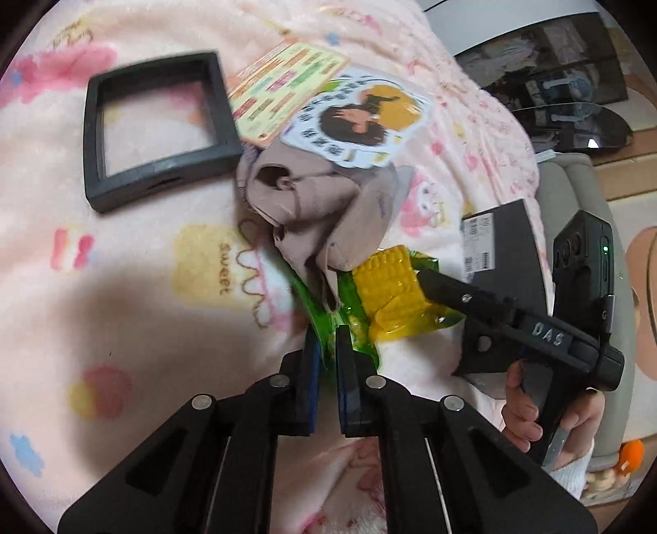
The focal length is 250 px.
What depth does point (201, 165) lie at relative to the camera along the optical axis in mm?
86

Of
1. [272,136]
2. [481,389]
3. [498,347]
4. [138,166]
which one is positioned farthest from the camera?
[481,389]

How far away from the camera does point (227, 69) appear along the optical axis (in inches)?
4.05

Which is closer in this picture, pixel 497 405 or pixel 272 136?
pixel 272 136

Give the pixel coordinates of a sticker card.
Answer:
(357, 119)

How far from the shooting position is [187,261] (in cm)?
9.1

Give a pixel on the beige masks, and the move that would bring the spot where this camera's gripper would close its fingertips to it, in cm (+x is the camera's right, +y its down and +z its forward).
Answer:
(320, 214), offset (-0.3, -6.1, -1.1)

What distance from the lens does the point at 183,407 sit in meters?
0.061

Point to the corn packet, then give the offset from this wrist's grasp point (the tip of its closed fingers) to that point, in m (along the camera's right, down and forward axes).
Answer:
(390, 288), offset (0.037, -0.023, 0.014)

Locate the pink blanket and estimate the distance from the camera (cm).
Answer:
[164, 267], 8.4 cm

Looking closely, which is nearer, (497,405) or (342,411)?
(342,411)

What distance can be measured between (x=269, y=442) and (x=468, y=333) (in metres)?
0.261

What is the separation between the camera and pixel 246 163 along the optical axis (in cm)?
11.0

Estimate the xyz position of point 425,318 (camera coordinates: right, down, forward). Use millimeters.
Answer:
(62, 32, 149)

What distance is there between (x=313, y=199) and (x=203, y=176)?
0.167 ft

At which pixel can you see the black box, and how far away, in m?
(505,255), 0.255 m

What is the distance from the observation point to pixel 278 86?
125 mm

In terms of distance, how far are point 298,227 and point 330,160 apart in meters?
0.039

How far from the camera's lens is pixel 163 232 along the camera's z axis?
0.085 meters

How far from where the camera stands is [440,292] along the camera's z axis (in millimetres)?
143

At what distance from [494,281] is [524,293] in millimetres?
45

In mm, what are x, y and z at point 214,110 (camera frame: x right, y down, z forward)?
(-51, -71, 90)
